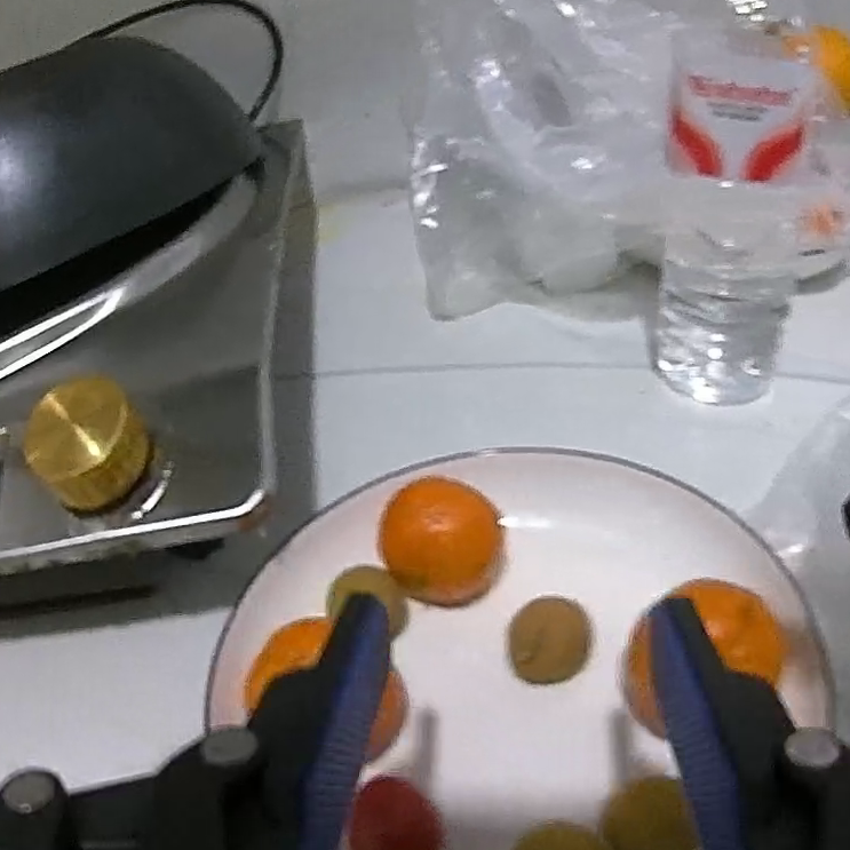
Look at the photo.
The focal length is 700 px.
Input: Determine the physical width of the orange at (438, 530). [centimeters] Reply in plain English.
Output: The span of the orange at (438, 530) from edge to edge is 3.9 centimetres.
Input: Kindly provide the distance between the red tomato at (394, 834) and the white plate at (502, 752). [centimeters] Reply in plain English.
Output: The distance of the red tomato at (394, 834) from the white plate at (502, 752) is about 4.8 centimetres.
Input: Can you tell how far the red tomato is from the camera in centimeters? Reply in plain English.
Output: The scene depth at the red tomato is 14.9 centimetres.
